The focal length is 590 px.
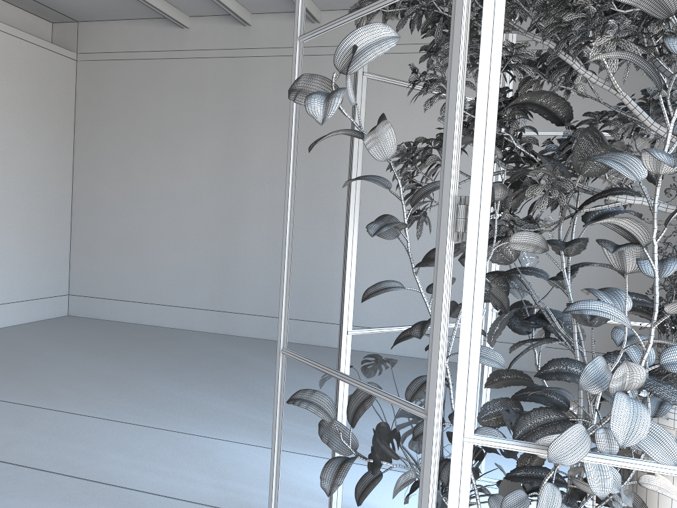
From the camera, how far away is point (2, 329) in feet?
24.9

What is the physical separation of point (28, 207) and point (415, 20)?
7210 mm

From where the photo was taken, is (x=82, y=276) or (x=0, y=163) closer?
(x=0, y=163)

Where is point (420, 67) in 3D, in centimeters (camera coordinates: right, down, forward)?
(101, -228, 720)

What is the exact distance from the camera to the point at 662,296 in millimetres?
6536

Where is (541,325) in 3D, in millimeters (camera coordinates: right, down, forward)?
(803, 284, 2324)

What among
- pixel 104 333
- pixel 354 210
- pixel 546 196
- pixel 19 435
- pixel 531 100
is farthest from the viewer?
pixel 104 333

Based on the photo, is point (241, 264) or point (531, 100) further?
point (241, 264)

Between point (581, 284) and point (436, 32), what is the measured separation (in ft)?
17.2

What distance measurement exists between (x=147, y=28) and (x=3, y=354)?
4.76 m

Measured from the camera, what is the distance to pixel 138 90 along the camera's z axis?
832 cm

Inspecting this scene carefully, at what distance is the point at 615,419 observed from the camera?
1.13 metres

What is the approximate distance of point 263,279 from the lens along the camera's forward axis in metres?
7.89

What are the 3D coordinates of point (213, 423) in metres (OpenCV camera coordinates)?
(-0.98, 1.33, 4.62)

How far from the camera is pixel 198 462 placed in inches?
152

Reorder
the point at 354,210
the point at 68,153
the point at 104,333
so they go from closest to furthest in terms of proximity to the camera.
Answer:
the point at 354,210 < the point at 104,333 < the point at 68,153

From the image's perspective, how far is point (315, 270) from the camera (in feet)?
25.2

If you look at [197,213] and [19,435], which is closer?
[19,435]

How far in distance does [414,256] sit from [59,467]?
15.4ft

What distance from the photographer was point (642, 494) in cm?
205

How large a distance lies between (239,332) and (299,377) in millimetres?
2141

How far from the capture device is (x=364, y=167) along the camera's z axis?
24.4ft

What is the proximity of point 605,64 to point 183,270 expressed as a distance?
23.1 feet
